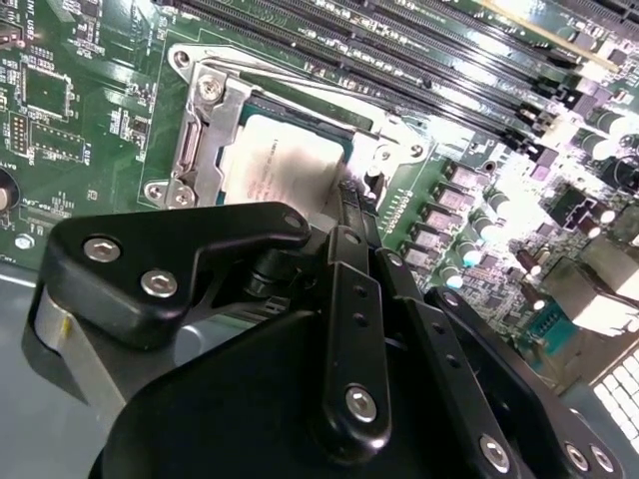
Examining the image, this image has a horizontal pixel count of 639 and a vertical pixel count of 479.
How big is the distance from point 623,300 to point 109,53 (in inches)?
8.80

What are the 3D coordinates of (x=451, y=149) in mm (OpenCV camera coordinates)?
(54, -35, 158)

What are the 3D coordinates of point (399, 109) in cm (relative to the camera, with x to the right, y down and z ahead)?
(3.1, -4.8, 14.9)

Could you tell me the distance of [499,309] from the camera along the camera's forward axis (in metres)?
0.203

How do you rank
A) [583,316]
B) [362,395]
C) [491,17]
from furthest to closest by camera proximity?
[583,316] → [491,17] → [362,395]

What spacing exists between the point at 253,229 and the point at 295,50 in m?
0.073

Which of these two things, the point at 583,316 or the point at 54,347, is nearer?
the point at 54,347

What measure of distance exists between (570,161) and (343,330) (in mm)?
140

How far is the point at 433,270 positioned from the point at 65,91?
171 millimetres

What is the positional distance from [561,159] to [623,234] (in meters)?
0.045

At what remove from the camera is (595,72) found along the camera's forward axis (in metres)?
0.127

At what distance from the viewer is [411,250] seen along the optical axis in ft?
0.578

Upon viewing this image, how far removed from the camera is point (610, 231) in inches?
6.88

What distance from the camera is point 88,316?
70 mm

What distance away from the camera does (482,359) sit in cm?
10.1

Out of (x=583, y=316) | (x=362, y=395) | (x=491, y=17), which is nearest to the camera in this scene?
(x=362, y=395)

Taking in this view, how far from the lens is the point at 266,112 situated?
0.477 ft

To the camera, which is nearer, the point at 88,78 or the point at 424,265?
the point at 88,78

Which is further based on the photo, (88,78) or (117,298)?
(88,78)

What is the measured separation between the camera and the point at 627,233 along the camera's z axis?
0.167 meters

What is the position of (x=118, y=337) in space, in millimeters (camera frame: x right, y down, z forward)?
(-35, 18, 69)

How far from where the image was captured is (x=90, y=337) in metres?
0.068

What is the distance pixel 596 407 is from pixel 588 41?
15.2cm
